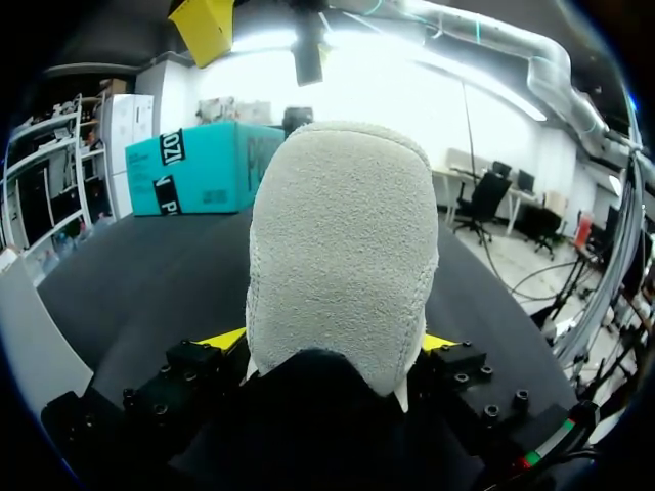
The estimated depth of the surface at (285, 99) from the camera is 2503 mm.
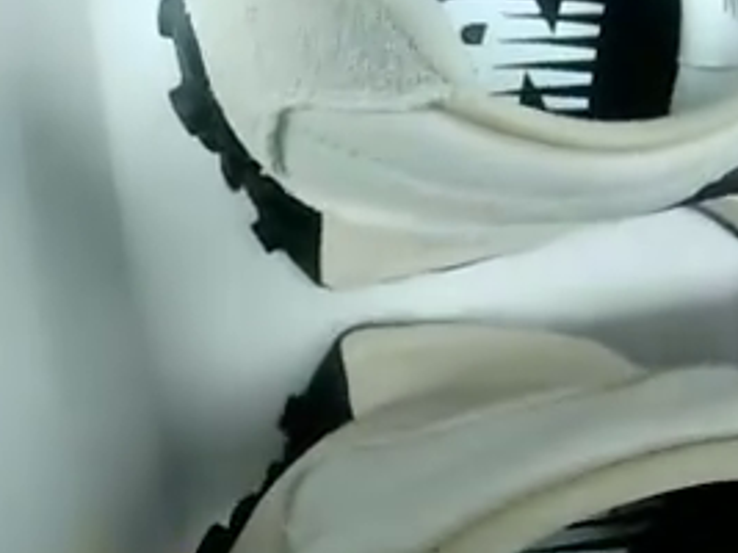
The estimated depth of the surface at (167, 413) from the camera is 151 mm.
